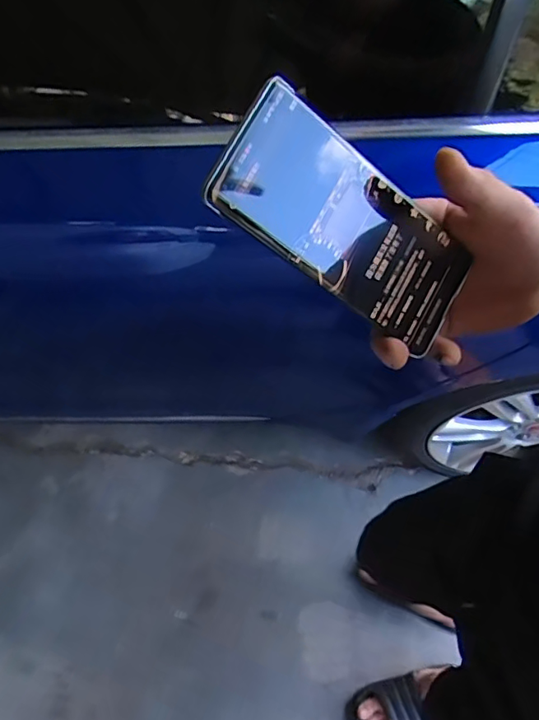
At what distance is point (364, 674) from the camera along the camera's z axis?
1255 mm

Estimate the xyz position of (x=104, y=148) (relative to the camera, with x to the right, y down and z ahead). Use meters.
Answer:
(-0.209, -0.266, 0.688)

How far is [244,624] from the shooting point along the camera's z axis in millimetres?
1322

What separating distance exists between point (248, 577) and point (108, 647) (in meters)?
0.364

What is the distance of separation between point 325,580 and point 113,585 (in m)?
0.527

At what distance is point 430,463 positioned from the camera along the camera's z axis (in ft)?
4.583

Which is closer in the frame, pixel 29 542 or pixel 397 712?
pixel 397 712

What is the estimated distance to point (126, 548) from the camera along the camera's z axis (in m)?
1.384

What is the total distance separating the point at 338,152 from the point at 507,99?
128.0cm

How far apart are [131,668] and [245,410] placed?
65.5 cm

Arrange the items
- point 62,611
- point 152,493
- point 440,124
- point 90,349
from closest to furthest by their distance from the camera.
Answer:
point 440,124
point 90,349
point 62,611
point 152,493

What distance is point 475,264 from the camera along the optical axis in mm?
338

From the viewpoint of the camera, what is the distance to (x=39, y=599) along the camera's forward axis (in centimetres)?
132.8

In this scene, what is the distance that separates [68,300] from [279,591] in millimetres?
863

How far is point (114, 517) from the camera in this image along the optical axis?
1.414 m

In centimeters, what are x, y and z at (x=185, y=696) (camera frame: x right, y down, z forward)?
(-19.1, 76.7, 124.3)

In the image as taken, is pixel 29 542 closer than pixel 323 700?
No

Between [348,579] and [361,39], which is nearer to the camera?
[361,39]

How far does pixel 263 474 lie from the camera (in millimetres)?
1519

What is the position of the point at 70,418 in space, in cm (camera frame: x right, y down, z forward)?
(-50.1, 14.8, 137.4)

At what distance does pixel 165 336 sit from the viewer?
1.114 metres

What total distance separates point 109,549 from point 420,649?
794mm

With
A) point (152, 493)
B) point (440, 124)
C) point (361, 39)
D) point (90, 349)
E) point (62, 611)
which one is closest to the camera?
point (440, 124)
